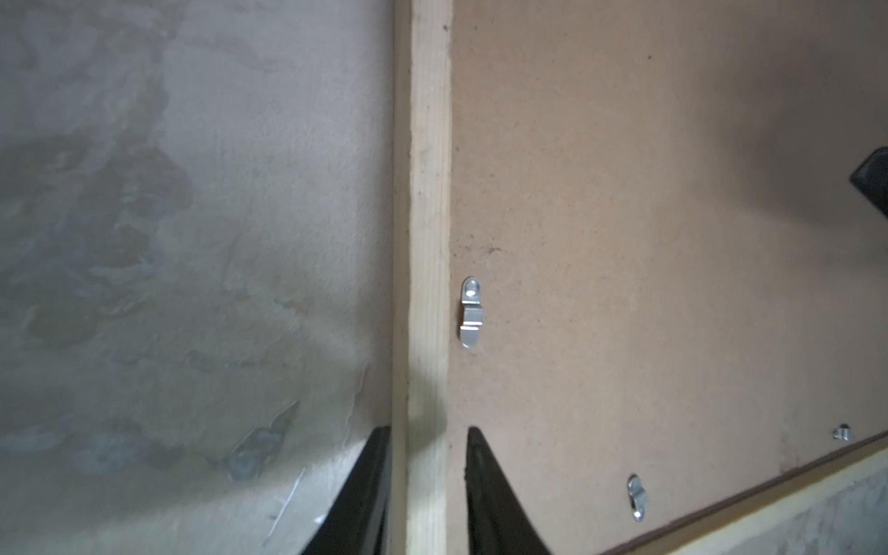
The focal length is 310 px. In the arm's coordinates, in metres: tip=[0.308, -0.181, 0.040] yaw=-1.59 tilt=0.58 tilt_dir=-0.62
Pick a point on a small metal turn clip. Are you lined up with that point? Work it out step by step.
Small metal turn clip: at (471, 312)
Going straight down, the gripper lands at: (415, 433)
Error right in the picture ≈ 0.028 m
Error up in the picture ≈ 0.035 m
Picture right, in the arm's axes = (cos(yaw), sin(yaw)) = (cos(-1.59), sin(-1.59)) = (-0.019, -1.000)
Picture up, in the arm's axes = (-sin(yaw), cos(yaw)) = (1.000, -0.019)
Move = error right * picture right + error up * picture up = 0.028 * (-0.019, -1.000) + 0.035 * (1.000, -0.019) = (0.034, -0.029) m
Target = tip + move = (0.308, -0.181) + (0.034, -0.029) = (0.342, -0.210) m
Length of the move = sqrt(0.034^2 + (-0.029)^2) = 0.045 m
Lined up (within 0.02 m)? 0.045 >= 0.02, so no
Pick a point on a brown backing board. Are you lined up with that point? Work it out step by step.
Brown backing board: at (649, 216)
Going straight down, the gripper lands at: (415, 433)
Error right in the picture ≈ 0.131 m
Error up in the picture ≈ 0.076 m
Picture right, in the arm's axes = (cos(yaw), sin(yaw)) = (cos(-1.59), sin(-1.59)) = (-0.019, -1.000)
Picture up, in the arm's axes = (-sin(yaw), cos(yaw)) = (1.000, -0.019)
Move = error right * picture right + error up * picture up = 0.131 * (-0.019, -1.000) + 0.076 * (1.000, -0.019) = (0.074, -0.132) m
Target = tip + move = (0.308, -0.181) + (0.074, -0.132) = (0.382, -0.313) m
Length of the move = sqrt(0.074^2 + (-0.132)^2) = 0.151 m
Lined up (within 0.02 m)? 0.151 >= 0.02, so no
